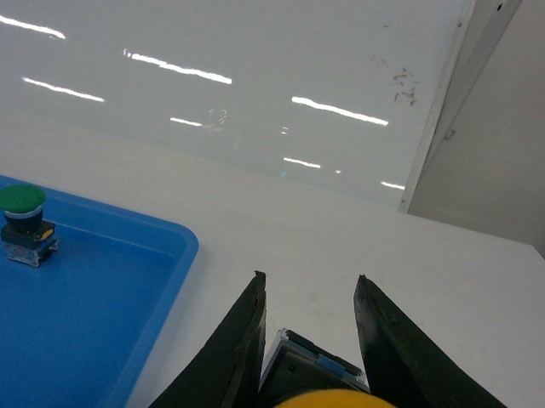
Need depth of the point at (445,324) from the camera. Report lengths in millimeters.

427 mm

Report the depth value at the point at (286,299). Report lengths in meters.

0.393 m

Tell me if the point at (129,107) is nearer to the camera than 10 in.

No

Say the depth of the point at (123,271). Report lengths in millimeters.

361 mm

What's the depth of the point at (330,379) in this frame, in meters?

0.097 m

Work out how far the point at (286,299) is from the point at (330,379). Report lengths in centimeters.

30.0 cm

